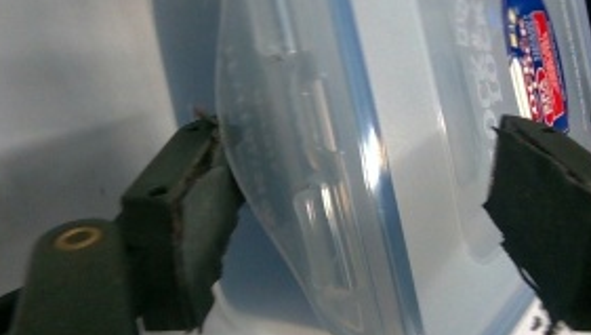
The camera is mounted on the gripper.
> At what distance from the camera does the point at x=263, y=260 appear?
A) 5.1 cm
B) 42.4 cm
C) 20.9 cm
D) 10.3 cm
D
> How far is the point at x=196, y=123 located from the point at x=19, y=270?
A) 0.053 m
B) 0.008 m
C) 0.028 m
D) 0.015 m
A
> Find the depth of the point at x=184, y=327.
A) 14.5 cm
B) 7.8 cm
B
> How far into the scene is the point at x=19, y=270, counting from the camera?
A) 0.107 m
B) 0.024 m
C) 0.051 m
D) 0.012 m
A
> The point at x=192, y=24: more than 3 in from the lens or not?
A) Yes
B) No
A
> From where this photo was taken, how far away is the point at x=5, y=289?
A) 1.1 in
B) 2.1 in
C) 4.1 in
C
